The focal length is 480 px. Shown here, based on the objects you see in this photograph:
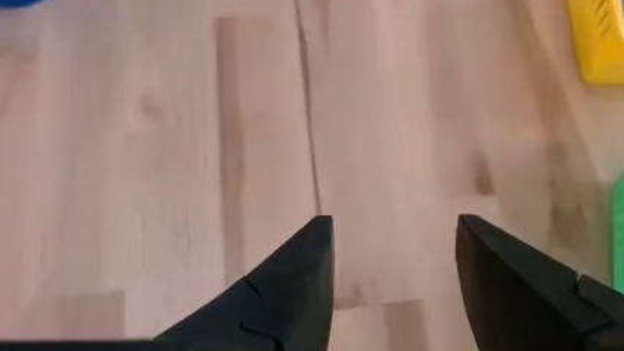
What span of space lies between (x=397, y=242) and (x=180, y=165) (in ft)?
0.36

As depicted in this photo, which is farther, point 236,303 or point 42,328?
point 42,328

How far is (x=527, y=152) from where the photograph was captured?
23.5cm

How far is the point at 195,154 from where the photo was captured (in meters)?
0.24

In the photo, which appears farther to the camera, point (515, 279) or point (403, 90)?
point (403, 90)

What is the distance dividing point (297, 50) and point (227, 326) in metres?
0.21

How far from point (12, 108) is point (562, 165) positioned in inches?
10.80

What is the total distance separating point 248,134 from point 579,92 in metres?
0.17

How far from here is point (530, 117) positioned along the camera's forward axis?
0.24 meters

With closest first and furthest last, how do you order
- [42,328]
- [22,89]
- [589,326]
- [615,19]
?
[589,326] → [615,19] → [42,328] → [22,89]

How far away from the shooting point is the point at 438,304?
0.712 ft

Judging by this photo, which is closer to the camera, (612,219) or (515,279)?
(515,279)

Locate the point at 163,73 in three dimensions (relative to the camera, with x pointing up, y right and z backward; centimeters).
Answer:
(5.2, -7.5, -25.1)

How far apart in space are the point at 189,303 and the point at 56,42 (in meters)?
0.15

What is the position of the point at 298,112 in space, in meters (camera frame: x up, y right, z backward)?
(0.032, -0.006, -0.244)

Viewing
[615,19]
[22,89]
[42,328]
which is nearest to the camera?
[615,19]

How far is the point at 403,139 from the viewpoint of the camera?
0.783ft

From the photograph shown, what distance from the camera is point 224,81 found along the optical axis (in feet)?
0.82

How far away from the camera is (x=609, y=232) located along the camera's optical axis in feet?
0.73

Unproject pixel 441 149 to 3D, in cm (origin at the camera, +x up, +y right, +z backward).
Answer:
(1.3, 6.5, -23.7)

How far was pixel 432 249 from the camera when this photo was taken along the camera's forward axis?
22.4 centimetres

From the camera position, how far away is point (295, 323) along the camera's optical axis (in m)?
0.07

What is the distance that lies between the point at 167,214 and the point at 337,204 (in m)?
0.08
